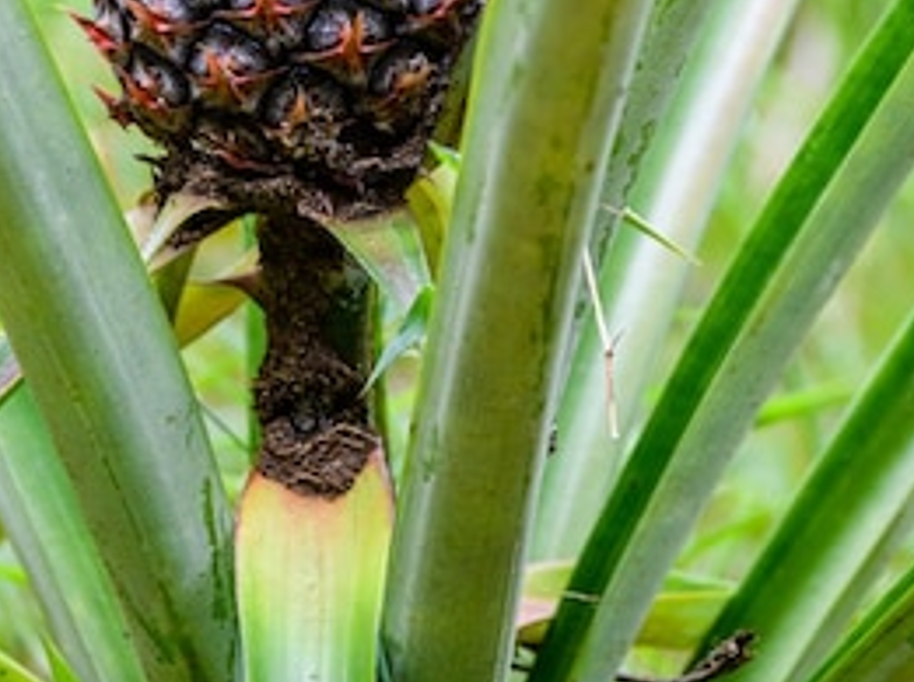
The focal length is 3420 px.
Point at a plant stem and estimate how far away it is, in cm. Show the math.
Location: (313, 358)
Edge pixels: (302, 218), (320, 494)
Size in pixels = sqrt((320 - 302)**2 + (494 - 218)**2) = 277 px
Real size ~ 6.6 cm
Depth = focal length * real size / size in pixels = 3420 * 6.6 / 277 = 81.5 cm
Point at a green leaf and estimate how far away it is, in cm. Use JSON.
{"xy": [40, 243], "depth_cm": 73.0}
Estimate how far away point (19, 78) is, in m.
0.72
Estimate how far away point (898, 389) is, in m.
0.81
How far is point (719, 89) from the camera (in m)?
0.89
